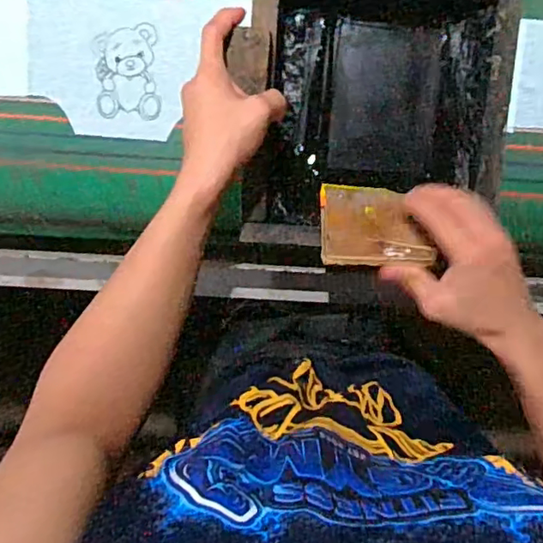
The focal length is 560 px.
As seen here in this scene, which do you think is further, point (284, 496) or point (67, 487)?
point (67, 487)

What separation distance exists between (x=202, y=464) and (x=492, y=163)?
38.7cm

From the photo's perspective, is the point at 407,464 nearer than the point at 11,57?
Yes

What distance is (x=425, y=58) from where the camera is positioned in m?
0.56

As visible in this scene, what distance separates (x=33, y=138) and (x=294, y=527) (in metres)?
0.51

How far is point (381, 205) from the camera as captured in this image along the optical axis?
53.4cm

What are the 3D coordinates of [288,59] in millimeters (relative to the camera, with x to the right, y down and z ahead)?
(17, -206, 557)

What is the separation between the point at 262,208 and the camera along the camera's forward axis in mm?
540

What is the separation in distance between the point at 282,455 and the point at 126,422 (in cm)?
12.4

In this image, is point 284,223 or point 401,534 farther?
point 284,223

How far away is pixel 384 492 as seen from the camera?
348mm

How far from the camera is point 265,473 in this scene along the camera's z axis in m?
0.34

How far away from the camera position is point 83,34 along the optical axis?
1.878 feet

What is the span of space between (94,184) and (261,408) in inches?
14.45

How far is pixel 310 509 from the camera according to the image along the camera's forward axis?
31.3cm

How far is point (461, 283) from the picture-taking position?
456 mm

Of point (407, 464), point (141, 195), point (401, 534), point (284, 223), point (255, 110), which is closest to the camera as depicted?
point (401, 534)

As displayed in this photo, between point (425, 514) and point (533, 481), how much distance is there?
0.09 meters

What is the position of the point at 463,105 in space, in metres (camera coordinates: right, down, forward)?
(0.189, -0.163, 0.551)

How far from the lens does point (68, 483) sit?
361mm

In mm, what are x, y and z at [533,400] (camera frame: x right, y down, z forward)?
(210, 103, 437)

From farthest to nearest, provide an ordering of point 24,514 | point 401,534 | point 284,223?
point 284,223
point 24,514
point 401,534

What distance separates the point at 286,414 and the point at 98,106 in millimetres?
357
